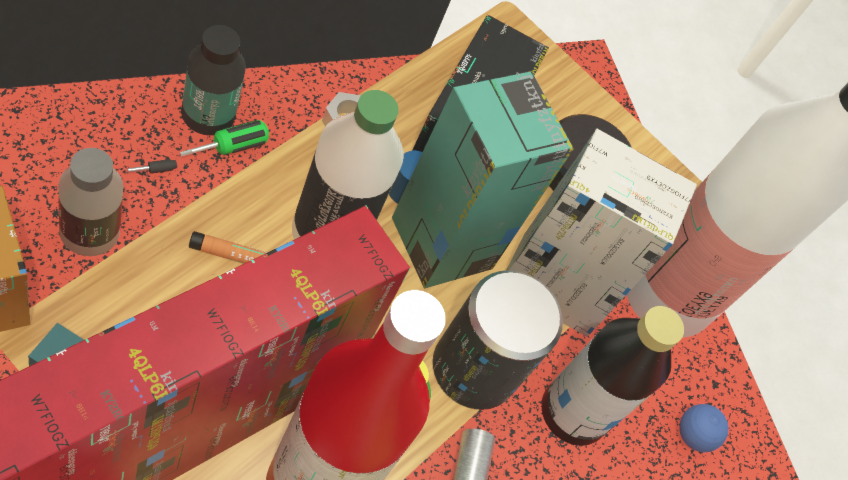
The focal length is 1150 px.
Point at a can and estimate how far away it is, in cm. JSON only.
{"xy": [497, 339], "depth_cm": 83.8}
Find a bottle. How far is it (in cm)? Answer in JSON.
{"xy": [611, 376], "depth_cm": 83.7}
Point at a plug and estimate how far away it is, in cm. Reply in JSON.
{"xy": [156, 166], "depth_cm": 95.0}
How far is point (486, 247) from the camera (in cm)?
94.4
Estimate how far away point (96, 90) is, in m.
0.981
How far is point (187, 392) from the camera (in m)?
0.684
